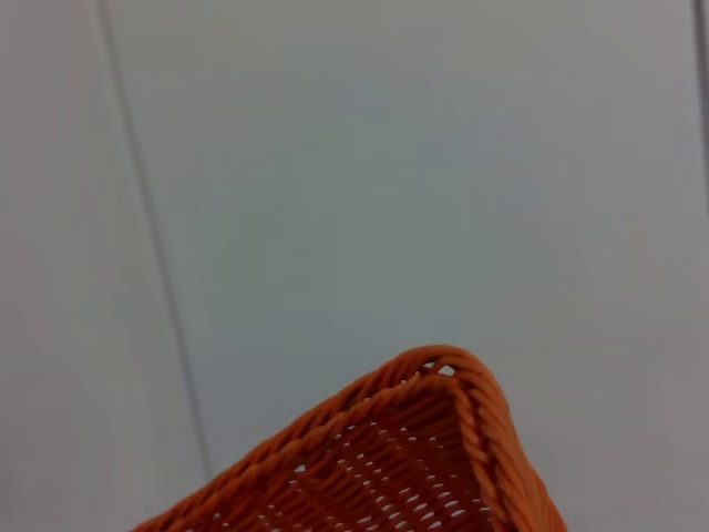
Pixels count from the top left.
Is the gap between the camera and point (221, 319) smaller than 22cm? no
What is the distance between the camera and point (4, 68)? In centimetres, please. Maybe 56.0cm.
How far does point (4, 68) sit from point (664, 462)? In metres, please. I get 0.585m.
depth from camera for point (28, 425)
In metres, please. Looks like 0.640m.
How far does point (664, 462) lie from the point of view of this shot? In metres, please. 0.445m or so.
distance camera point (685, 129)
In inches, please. 15.0in.
